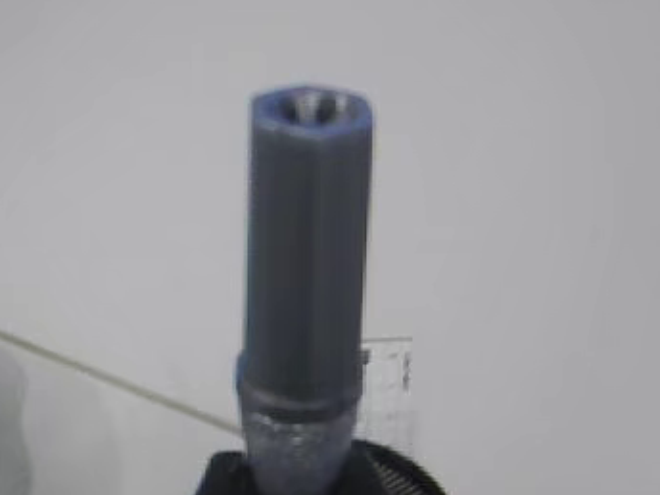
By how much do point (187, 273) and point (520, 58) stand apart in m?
0.34

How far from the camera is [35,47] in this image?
72.7cm

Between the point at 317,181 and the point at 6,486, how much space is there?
380 mm

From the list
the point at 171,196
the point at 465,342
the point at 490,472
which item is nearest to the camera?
the point at 490,472

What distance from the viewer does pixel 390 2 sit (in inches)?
31.17

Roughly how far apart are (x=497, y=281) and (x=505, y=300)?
16mm

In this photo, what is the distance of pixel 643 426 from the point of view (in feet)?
1.48

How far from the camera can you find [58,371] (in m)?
0.47

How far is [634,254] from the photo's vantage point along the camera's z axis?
54.8cm

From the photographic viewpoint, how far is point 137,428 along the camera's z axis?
444mm

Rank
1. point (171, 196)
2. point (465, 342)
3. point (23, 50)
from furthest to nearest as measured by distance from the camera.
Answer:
1. point (23, 50)
2. point (171, 196)
3. point (465, 342)

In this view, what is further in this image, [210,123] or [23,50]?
[23,50]

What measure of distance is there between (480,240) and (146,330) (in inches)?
7.94

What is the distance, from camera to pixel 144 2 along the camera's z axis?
0.79 metres

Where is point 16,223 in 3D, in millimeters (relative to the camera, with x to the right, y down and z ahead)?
(-188, -14, 560)

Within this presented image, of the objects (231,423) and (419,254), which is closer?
(231,423)

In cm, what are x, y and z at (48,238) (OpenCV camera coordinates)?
(-16.5, -0.5, 54.9)

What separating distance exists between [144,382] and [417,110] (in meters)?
0.30

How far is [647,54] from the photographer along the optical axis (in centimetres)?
72.7

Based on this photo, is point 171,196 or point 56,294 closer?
point 56,294

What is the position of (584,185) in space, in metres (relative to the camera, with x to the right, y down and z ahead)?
(0.159, -0.039, 0.600)

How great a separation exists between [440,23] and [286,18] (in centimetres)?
12.3

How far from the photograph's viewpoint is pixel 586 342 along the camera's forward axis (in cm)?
49.3
